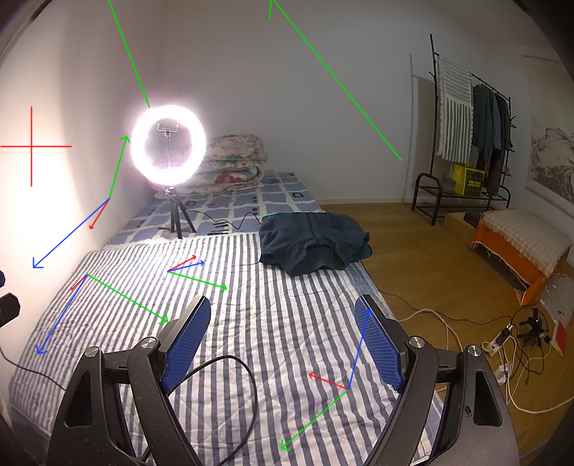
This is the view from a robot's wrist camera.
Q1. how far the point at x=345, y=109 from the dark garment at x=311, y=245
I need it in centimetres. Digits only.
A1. 189.0

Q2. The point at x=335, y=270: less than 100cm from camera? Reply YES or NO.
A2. YES

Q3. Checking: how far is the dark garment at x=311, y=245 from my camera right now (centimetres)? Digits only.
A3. 57.6

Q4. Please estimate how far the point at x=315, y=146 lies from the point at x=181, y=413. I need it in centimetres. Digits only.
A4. 216.0

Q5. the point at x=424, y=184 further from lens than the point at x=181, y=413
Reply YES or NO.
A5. YES

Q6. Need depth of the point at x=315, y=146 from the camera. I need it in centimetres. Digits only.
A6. 200.1

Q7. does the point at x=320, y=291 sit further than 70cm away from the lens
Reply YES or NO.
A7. NO

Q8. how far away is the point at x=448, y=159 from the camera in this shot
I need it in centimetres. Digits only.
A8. 167.9

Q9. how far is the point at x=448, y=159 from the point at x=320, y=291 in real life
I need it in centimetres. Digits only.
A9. 220.9

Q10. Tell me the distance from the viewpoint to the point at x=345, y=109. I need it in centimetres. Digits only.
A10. 185.9

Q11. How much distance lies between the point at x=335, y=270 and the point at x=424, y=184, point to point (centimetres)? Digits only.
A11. 215.5

